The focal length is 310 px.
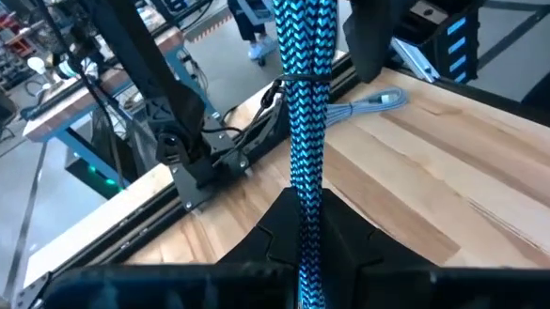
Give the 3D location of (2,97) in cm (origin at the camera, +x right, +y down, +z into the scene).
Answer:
(-390.0, -82.0, 439.0)

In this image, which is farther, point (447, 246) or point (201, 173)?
point (201, 173)

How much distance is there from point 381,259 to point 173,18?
1.552 metres

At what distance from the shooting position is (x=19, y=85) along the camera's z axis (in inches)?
178.65

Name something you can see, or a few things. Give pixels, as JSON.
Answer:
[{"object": "blue cable", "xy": [303, 40]}]

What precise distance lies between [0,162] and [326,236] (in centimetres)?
516.4

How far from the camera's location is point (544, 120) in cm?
35.2

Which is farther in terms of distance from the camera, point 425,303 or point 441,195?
point 441,195

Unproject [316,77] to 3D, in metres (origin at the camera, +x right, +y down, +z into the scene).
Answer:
(0.011, -0.021, 0.082)

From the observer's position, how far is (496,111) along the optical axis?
0.390 meters

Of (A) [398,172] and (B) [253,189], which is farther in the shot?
(B) [253,189]

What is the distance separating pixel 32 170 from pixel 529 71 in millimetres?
4379

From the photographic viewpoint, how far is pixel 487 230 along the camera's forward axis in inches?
11.97

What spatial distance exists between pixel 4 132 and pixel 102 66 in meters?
4.647

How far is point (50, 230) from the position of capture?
2369mm

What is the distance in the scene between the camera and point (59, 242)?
61.0 cm

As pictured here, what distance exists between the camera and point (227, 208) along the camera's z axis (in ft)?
1.591

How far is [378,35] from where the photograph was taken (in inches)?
6.60
